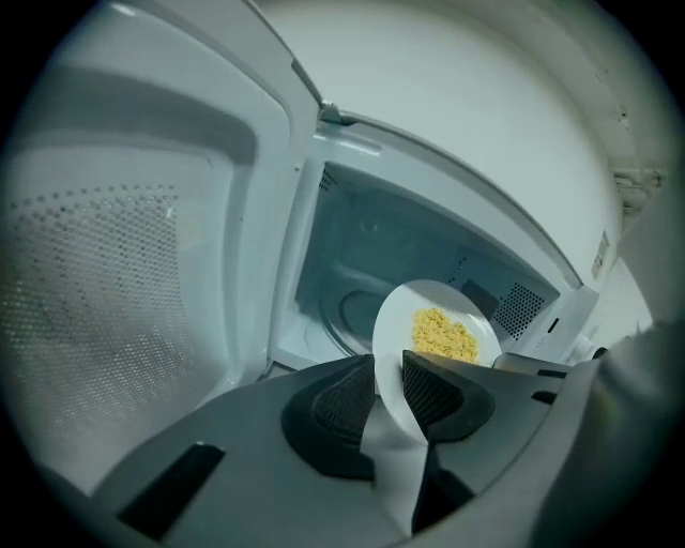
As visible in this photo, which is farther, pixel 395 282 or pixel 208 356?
pixel 395 282

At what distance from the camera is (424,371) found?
0.080 meters

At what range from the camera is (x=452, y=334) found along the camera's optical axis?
13.3 cm

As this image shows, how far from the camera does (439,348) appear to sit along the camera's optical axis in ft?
0.411

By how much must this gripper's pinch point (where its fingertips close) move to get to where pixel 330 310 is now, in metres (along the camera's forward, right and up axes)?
(0.138, -0.035, -0.007)

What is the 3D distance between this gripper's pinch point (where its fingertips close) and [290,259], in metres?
0.085

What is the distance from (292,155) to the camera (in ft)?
0.242

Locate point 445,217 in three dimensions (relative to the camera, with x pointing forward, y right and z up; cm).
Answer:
(11.0, 7.6, 4.2)

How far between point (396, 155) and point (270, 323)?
0.566 feet

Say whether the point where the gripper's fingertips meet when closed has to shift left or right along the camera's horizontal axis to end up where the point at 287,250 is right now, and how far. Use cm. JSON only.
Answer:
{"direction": "left", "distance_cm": 5.4}

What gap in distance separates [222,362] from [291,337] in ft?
0.283

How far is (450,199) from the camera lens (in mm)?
95

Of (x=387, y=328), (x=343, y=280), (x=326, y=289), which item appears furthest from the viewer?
(x=343, y=280)

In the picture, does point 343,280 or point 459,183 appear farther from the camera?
point 343,280

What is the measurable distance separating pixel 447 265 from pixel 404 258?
4.54 inches

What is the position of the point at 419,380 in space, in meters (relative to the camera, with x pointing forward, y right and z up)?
(0.084, 0.044, -0.067)

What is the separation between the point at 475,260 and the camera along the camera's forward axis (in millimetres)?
288

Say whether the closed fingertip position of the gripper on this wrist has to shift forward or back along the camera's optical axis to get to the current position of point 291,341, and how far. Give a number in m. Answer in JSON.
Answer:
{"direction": "forward", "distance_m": 0.060}

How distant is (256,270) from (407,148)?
124 millimetres

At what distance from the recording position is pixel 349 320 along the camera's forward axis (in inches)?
9.67

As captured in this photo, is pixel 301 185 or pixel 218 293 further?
pixel 301 185

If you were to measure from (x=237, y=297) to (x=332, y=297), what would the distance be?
8.20 inches

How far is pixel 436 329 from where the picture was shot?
0.133m

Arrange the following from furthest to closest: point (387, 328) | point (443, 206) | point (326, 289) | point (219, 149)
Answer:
point (326, 289) > point (387, 328) > point (443, 206) > point (219, 149)

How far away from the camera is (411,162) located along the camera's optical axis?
9.0cm

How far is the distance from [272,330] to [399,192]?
0.542 ft

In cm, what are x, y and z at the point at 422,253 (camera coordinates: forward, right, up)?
(37.2, 18.2, 4.7)
